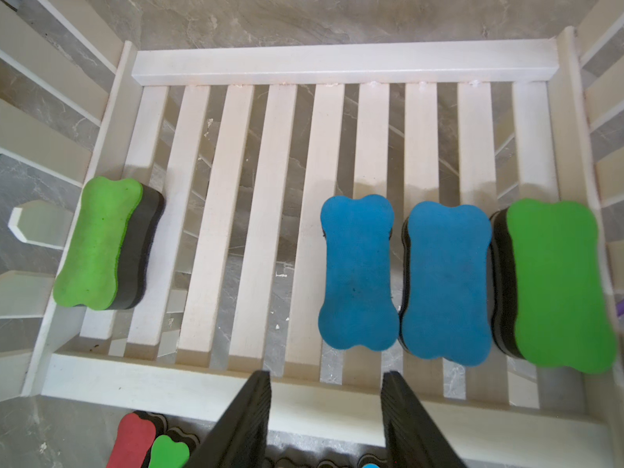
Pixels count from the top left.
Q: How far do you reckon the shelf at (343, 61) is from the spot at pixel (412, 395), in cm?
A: About 18.2 centimeters, straight-line.
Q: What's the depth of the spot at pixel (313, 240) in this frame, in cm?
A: Close to 15.7 centimeters.
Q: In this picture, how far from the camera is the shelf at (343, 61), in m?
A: It's 0.176 meters away.
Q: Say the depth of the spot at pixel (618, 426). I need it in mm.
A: That's 103 millimeters.
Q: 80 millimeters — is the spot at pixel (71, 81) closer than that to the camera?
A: no
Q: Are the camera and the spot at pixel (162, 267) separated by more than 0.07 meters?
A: yes
